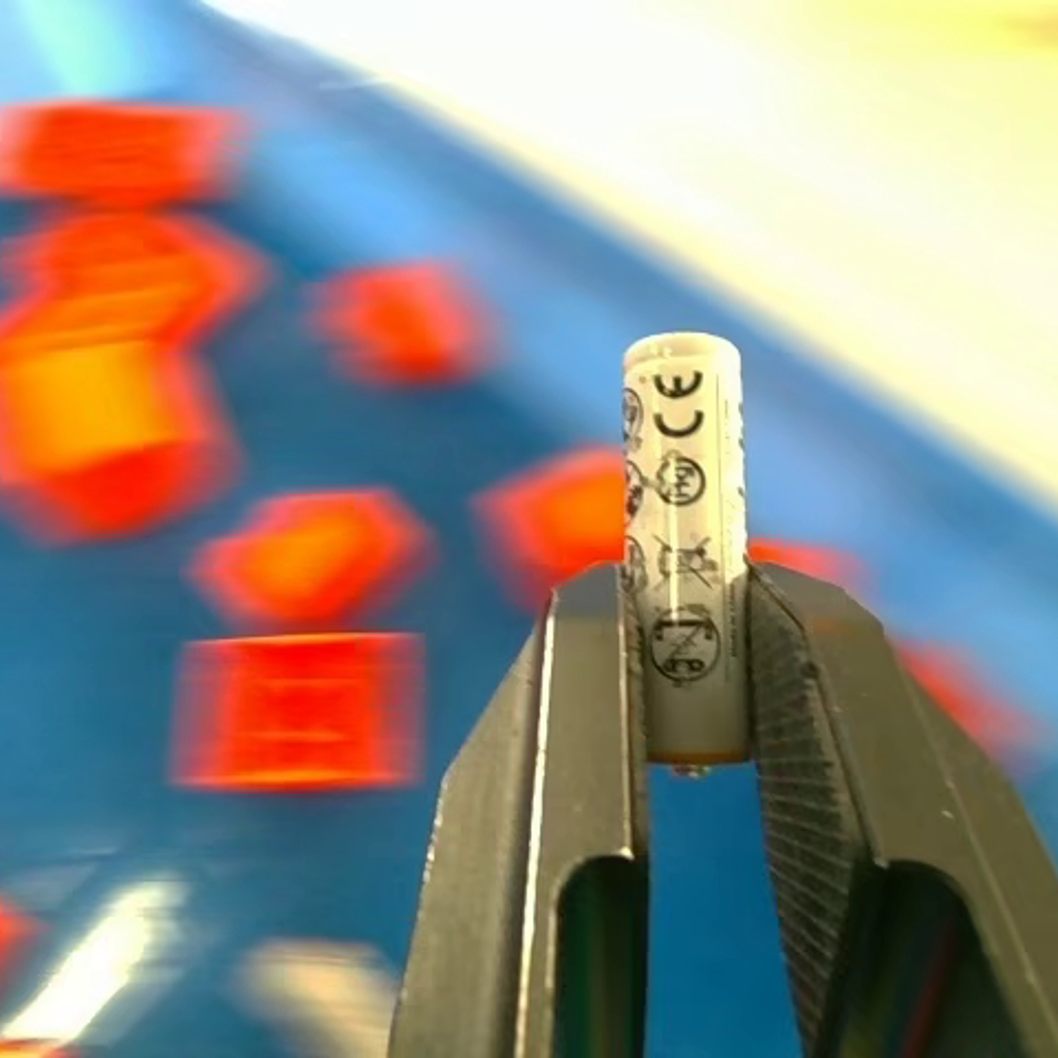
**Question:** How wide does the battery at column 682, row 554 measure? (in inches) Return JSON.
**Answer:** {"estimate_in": 0.5}

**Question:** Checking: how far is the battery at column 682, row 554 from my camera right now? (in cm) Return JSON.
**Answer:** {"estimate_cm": 9.2}

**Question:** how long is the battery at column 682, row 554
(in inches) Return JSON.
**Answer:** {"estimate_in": 1.9}

